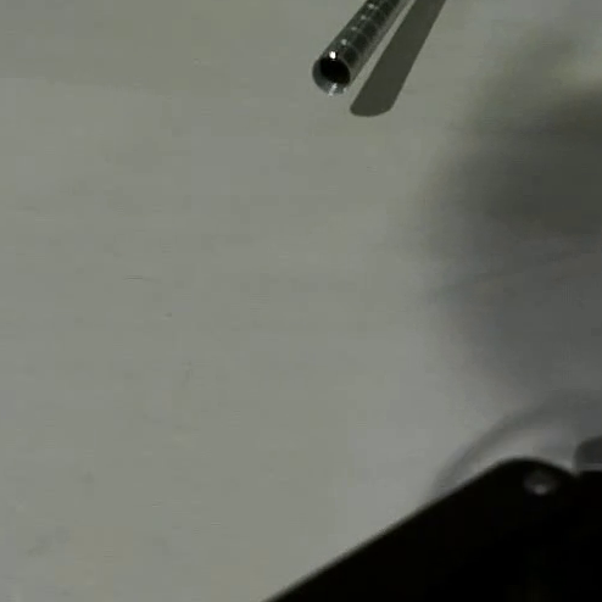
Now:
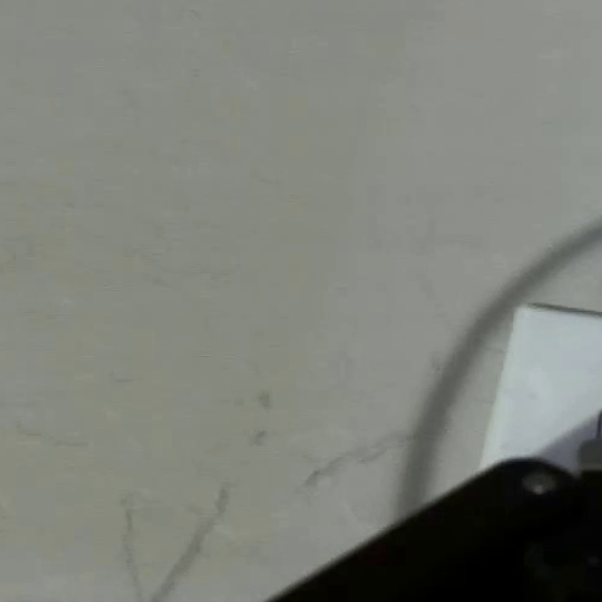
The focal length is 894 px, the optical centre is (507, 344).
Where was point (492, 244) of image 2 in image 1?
hidden
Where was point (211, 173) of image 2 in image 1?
[211, 461]
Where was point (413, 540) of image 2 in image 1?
on the gripper
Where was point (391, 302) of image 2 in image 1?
hidden
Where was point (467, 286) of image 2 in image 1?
hidden
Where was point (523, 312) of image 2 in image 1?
hidden
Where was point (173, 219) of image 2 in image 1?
[181, 505]
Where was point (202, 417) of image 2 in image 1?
out of view
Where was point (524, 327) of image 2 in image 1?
out of view
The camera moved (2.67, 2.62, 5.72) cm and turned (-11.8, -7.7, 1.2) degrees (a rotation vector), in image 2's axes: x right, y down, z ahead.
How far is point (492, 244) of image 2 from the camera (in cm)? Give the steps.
Same point in image 1: hidden, so can't triangulate
Depth by eye ≈ 23.7 cm
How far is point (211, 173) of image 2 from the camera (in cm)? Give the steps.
Same point in image 1: (211, 461)
Lens distortion: small
With the camera's turn undone = (211, 461) rotated by (11.8, 7.7, -1.2) degrees = (342, 280)
Shift in x = 342 - 211 = 131 px
Pixels from centre = 342 - 507 = -165 px
Depth = (focal length * move right - pixels from centre * move ahead) / shift = (894 * 2.67 - (-165) * 5.72) / 131 = (2386.98 - (-943.8)) / 131 = 3330.78 / 131 = 25.4 cm
